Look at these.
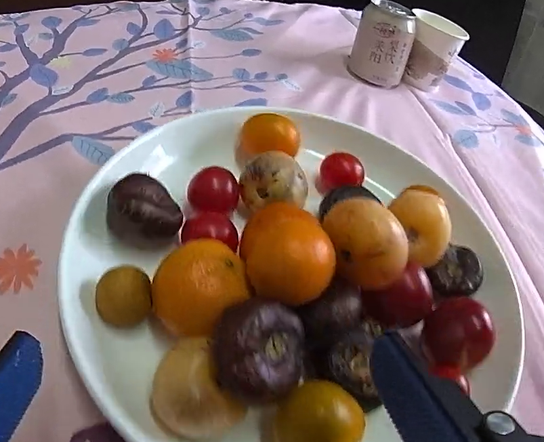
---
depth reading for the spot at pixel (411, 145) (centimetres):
37.2
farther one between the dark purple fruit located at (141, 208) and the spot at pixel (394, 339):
dark purple fruit located at (141, 208)
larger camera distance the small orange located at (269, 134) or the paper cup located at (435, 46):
paper cup
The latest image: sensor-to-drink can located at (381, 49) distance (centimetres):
41.8
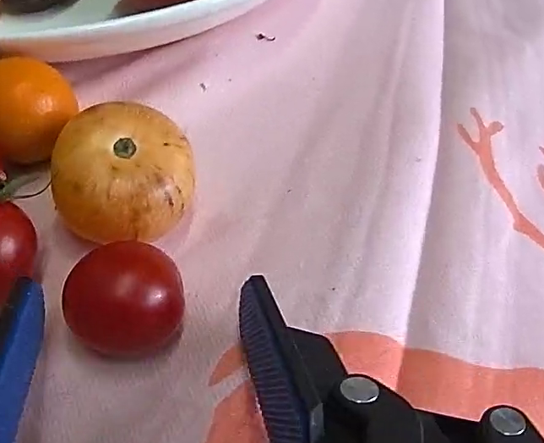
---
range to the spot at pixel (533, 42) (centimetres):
22.2
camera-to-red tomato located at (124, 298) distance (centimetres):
11.7
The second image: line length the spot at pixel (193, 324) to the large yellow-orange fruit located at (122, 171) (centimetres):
4.5
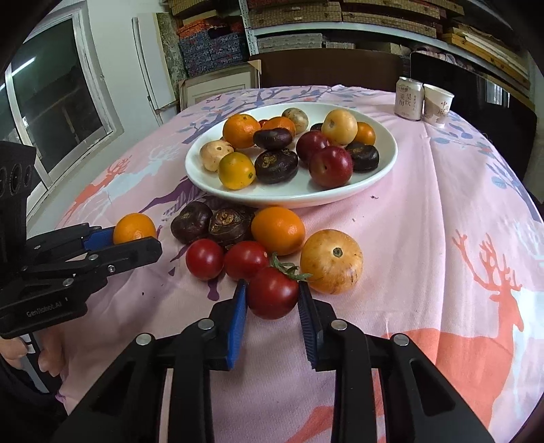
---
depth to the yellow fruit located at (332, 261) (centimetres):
12.1
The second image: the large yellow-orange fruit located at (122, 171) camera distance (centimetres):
13.3
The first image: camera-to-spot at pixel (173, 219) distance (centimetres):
21.0
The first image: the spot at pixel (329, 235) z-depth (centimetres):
18.6
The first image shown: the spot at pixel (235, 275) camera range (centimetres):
17.0
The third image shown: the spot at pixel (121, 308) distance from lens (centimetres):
14.3
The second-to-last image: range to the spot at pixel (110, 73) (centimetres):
18.8
